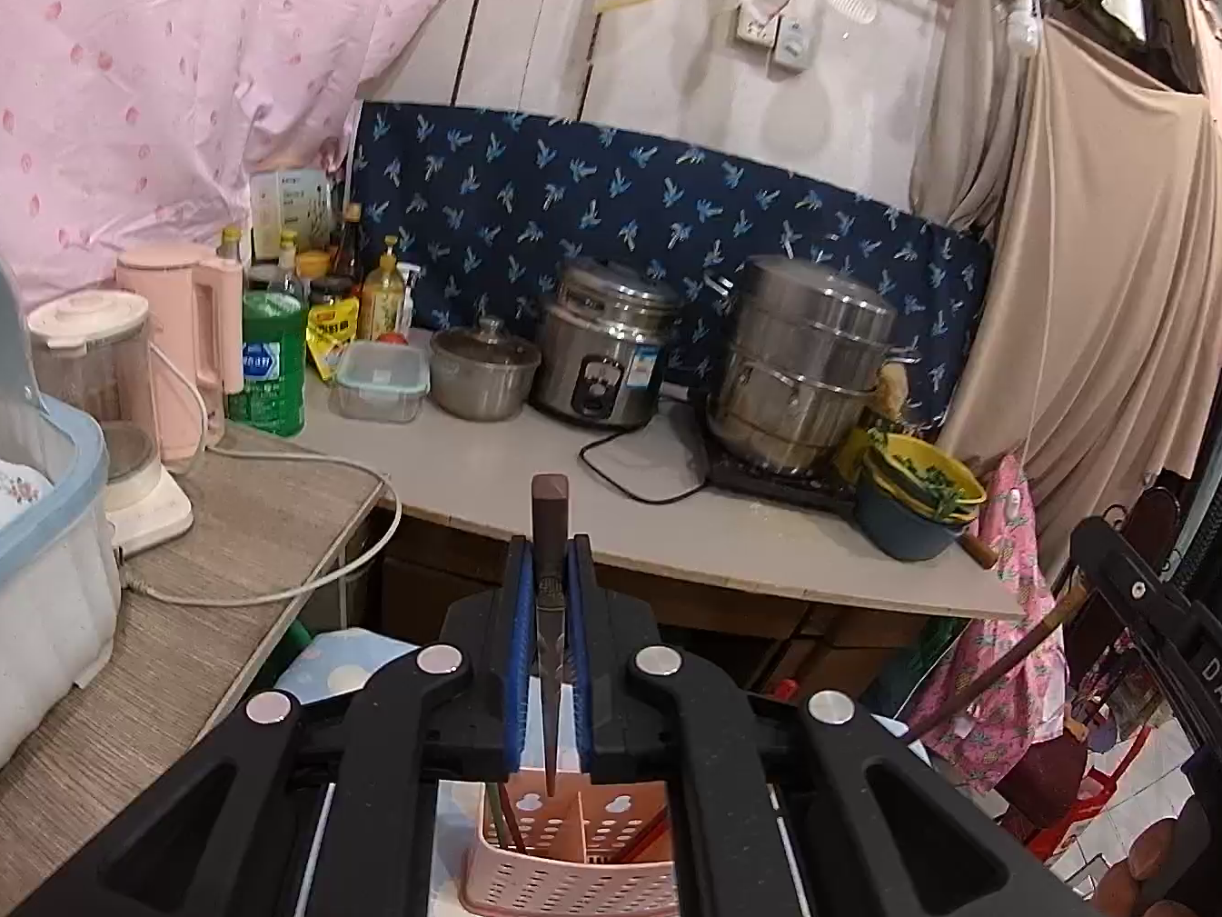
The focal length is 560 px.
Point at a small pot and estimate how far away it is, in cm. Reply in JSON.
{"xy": [485, 371], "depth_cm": 88.0}
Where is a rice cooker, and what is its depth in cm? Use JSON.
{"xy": [608, 353], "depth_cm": 89.8}
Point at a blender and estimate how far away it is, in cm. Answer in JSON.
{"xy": [113, 407], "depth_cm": 43.4}
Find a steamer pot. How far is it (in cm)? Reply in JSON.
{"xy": [808, 362], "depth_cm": 77.8}
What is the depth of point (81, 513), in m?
0.246
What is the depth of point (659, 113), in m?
1.084
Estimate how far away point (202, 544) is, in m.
0.472
